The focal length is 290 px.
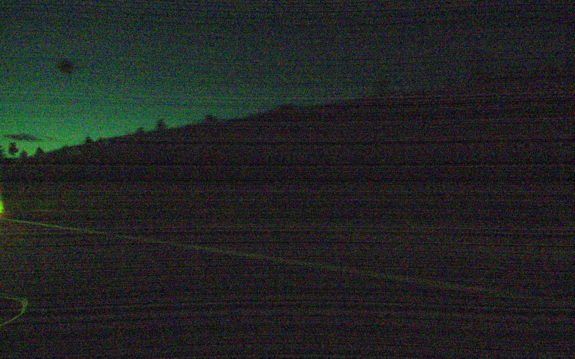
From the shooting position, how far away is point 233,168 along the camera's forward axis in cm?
2223

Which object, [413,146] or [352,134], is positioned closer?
[413,146]

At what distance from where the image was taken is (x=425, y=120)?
2048 centimetres

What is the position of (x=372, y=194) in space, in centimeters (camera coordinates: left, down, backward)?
(-398, 42, -1386)

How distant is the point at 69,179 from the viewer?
112 ft

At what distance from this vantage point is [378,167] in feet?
51.0

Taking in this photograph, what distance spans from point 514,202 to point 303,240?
25.4 ft

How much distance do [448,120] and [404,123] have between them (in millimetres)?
2763

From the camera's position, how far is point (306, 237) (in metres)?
8.75

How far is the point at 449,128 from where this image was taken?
17436 mm

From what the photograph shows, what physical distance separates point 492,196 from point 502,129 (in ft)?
20.6

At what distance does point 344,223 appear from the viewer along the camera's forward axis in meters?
11.9

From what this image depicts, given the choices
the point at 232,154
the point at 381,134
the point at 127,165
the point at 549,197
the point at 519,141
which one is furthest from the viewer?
the point at 127,165

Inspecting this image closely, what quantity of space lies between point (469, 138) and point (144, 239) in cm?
1639

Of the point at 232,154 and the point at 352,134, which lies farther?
the point at 232,154

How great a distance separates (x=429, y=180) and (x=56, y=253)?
13.8 m

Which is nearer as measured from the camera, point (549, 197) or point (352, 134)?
point (549, 197)

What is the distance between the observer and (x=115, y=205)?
1936 cm

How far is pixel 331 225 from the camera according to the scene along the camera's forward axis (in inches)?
446

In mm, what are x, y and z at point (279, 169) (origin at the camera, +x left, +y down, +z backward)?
(557, -1005, -19488)

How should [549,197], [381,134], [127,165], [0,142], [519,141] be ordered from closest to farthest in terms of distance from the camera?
[549,197] < [519,141] < [381,134] < [127,165] < [0,142]

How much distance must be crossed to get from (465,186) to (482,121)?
7.44 metres

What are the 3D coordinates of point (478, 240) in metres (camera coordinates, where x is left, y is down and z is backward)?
(-5.05, 1.42, -7.78)
